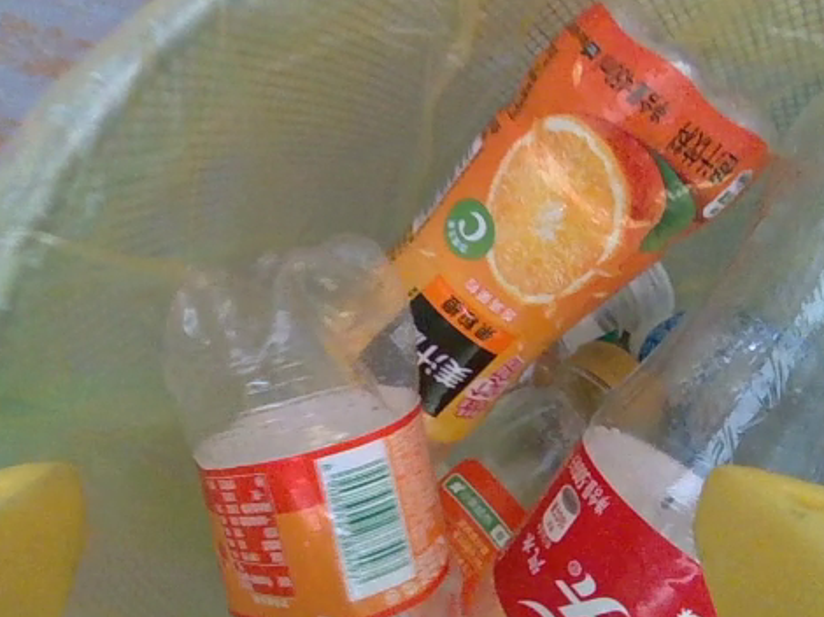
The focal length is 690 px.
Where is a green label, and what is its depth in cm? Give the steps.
Location: (468, 221)
Edges: (469, 198), (469, 258)
Span in pixels = 258 - 198 = 60 px
True span ≈ 1.6 cm
Distance = focal length * true span / span in pixels = 690 * 1.6 / 60 = 18.4 cm
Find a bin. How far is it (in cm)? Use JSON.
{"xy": [297, 95], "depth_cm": 17.2}
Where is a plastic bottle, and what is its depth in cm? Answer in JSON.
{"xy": [803, 374], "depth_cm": 15.3}
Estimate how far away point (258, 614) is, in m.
0.16
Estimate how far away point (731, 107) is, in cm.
15.4
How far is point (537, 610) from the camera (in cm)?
16.6
